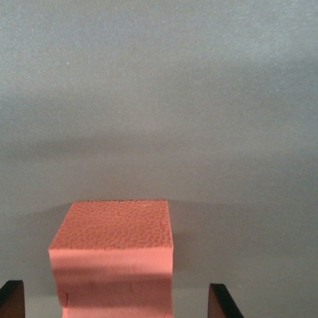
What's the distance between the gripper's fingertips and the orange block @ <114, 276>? Approximately 1.0 in.
